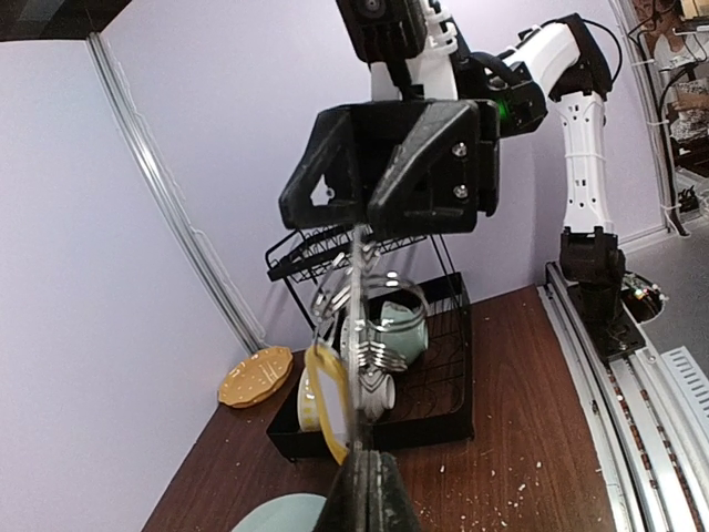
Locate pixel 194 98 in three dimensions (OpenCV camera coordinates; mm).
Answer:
(-367, -383, 680)

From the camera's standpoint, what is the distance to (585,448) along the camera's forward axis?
33.2 cm

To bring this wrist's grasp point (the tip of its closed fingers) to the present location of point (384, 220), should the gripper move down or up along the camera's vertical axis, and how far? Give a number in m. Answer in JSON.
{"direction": "up", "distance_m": 0.073}

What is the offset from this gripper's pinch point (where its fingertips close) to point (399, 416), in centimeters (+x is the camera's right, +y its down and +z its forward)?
(4.8, 14.9, 42.1)

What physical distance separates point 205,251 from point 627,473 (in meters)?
0.898

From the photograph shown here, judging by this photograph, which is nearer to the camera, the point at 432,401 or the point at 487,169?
the point at 487,169

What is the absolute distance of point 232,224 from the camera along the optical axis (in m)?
0.802

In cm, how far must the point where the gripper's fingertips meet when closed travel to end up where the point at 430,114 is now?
14.5

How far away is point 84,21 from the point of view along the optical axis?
1.786 m

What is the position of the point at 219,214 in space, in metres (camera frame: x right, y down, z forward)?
(-0.331, -0.142, 0.796)

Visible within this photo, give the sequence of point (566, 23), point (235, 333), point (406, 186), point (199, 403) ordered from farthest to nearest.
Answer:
point (235, 333)
point (199, 403)
point (566, 23)
point (406, 186)

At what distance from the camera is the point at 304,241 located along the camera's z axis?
73.9 cm

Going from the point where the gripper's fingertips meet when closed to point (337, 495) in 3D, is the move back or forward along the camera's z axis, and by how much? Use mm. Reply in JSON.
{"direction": "back", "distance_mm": 24}

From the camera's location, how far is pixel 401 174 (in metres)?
0.138

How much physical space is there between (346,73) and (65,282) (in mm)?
632

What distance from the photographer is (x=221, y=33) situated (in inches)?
23.90

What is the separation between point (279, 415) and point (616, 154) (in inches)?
29.15

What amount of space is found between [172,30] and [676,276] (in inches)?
42.56

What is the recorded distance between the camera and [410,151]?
0.472ft

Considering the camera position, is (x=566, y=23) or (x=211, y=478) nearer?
(x=566, y=23)

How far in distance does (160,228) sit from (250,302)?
285 millimetres

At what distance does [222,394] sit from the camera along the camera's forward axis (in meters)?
0.763

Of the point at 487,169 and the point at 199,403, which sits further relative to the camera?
the point at 199,403

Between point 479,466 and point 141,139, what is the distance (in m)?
0.924

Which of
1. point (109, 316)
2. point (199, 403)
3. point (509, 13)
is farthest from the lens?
point (199, 403)

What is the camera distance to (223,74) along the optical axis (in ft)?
2.128

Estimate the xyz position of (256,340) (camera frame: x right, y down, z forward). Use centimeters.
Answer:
(-28.1, 16.4, 92.4)
